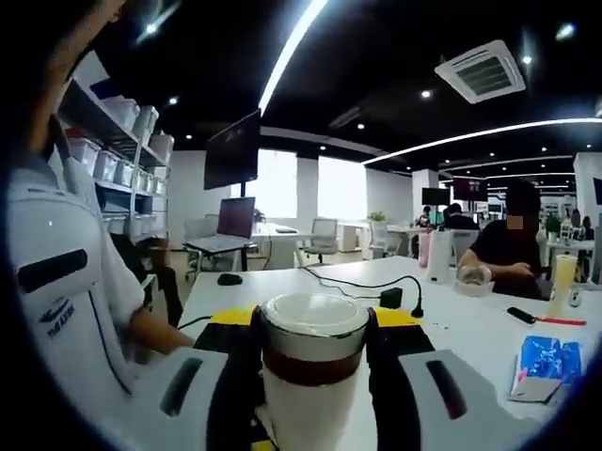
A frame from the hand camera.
Q: Tell me how far into the scene the spot at pixel column 154, row 170 sits, measured from the camera. A rough figure will do.
A: Around 9 feet.
Q: What distance is the spot at pixel column 360, row 301 from the camera at? A rough figure will do.
A: It's 2 feet away.
Q: What is the distance between the camera and the spot at pixel column 419, row 168? A rough figure will do.
A: It's 19 feet away.
Q: Determine whether the spot at pixel column 377, row 96 is positioned at a distance of less than 7 feet from the camera.
A: No
Q: I want to know how far the spot at pixel column 207, row 289 is from the camera. A rough figure will do.
A: Looks like 2 feet.
Q: What's the distance to the spot at pixel column 337, row 74 from the camera position? A rough figure will do.
A: Roughly 8 feet from the viewpoint.
Q: Quick sanity check: the spot at pixel column 345, row 170 more than 15 feet out from the camera?
A: Yes
